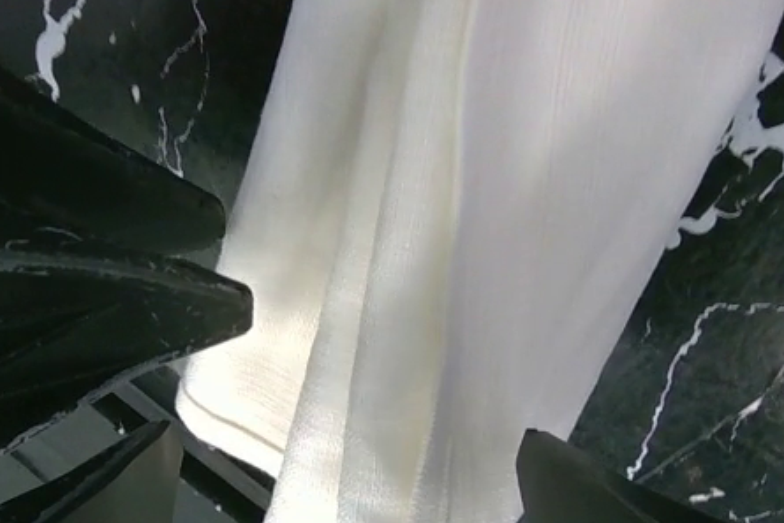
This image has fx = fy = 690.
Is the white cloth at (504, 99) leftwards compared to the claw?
No.

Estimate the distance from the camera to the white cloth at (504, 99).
12.4 centimeters.

